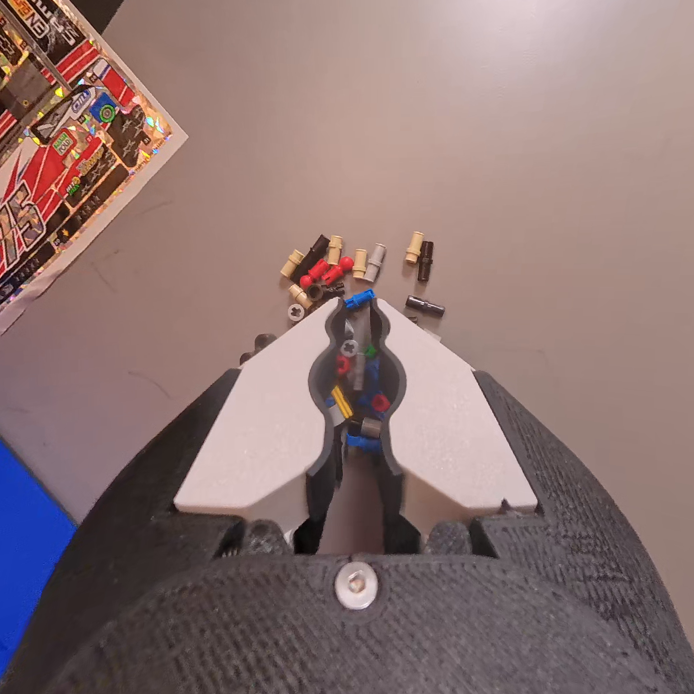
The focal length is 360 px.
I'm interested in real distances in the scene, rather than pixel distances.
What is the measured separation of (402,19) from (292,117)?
6.0 cm

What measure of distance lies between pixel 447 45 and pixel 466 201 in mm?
63

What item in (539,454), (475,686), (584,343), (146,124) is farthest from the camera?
(146,124)

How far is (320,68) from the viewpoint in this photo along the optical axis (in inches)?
6.02

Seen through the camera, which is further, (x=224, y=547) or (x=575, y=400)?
(x=575, y=400)

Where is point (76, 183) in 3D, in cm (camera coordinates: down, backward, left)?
(-7.9, -17.8, 13.1)

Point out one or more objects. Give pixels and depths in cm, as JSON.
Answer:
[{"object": "blue pin", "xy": [359, 299], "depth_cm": 15.0}, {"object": "grey desk", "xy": [488, 114], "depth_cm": 14.2}, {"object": "sticker sheet", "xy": [19, 128], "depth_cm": 18.1}]

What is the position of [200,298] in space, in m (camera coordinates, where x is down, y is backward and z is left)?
(-0.023, -0.171, 0.068)

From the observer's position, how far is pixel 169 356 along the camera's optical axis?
17.6cm

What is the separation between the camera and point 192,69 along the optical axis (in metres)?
0.16

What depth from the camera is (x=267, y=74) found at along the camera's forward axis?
0.16 meters

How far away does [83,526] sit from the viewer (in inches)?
2.49

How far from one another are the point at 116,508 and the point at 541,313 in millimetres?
148

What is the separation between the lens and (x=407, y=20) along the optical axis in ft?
0.48

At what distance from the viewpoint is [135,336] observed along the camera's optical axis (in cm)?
17.8

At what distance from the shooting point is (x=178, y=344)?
174 millimetres

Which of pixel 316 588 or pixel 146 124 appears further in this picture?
pixel 146 124

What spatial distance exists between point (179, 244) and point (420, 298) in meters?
0.11
